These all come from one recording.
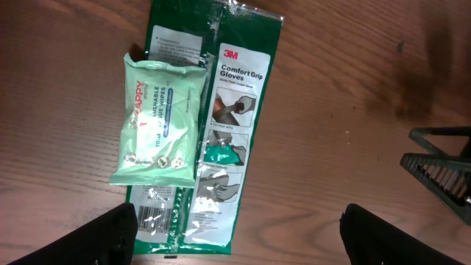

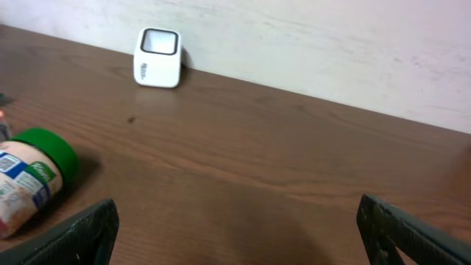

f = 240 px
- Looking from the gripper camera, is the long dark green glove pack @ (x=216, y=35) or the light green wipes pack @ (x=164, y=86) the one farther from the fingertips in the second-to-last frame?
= long dark green glove pack
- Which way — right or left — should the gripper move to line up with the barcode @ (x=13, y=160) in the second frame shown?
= left
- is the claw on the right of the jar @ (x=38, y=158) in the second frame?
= Yes.
